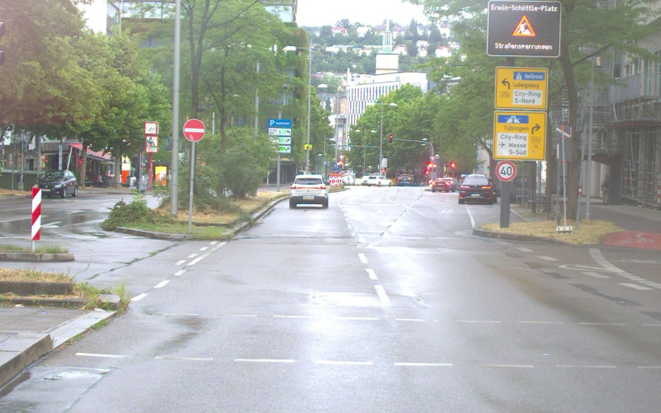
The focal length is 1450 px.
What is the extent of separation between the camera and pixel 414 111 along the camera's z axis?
4202cm

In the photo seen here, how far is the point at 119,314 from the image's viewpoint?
1615cm

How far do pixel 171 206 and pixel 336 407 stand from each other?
129 ft

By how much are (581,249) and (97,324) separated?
21033 millimetres

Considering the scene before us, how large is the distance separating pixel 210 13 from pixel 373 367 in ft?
129

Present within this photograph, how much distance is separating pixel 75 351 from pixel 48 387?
2114 millimetres

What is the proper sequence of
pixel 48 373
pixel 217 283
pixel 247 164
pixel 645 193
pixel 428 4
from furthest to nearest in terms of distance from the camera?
pixel 645 193
pixel 247 164
pixel 428 4
pixel 217 283
pixel 48 373

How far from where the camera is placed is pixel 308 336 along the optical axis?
14.7m

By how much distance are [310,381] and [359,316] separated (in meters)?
5.47

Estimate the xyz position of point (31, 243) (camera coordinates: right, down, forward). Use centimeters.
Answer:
(-569, 70, 2755)

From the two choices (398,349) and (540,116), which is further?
(540,116)

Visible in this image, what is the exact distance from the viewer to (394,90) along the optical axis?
137 feet

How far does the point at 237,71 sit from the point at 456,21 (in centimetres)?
1652

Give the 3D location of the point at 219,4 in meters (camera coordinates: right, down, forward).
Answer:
(-3.93, -7.08, 51.00)

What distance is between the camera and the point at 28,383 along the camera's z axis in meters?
11.1

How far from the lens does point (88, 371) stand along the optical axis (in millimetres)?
11507

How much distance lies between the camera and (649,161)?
251ft

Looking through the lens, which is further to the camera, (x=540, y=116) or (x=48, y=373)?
(x=540, y=116)

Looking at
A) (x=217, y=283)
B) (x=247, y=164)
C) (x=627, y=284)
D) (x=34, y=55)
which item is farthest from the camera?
(x=34, y=55)

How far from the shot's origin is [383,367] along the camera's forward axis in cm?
1235

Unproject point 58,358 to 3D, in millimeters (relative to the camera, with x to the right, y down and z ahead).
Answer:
(-2291, 1274, 12182)

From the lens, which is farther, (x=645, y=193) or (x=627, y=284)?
(x=645, y=193)

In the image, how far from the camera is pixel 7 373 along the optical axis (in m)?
10.6
